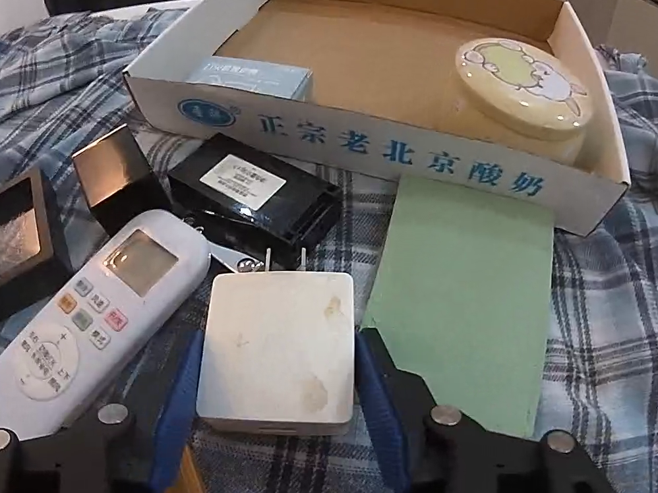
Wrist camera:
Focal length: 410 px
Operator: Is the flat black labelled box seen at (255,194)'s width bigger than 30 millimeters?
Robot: Yes.
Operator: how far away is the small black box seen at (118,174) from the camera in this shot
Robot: 15.6 centimeters.
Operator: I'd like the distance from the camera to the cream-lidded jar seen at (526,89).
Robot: 13.7 centimeters.
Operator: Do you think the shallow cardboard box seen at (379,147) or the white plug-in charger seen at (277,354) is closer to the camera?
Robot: The white plug-in charger.
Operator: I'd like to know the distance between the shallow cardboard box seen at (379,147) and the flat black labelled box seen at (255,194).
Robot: 5.5 centimeters.
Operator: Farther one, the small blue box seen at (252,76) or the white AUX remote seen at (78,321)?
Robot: The small blue box.
